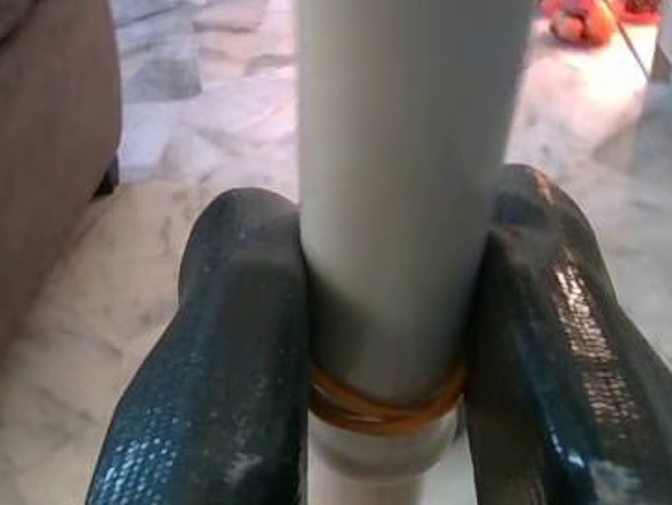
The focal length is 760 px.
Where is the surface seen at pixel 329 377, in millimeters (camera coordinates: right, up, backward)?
(-1, -14, -90)

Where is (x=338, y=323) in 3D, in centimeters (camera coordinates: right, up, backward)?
(0.0, -0.8, -8.4)

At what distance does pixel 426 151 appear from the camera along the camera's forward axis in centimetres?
6.8

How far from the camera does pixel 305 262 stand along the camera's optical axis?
0.272 feet

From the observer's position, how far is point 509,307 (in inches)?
2.94

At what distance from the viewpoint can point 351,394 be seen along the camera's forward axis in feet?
0.295

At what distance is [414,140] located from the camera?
67 mm

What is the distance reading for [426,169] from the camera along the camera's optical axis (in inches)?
2.70

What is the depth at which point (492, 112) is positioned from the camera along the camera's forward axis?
6.9cm

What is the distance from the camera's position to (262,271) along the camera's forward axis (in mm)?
77

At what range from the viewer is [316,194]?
0.075m
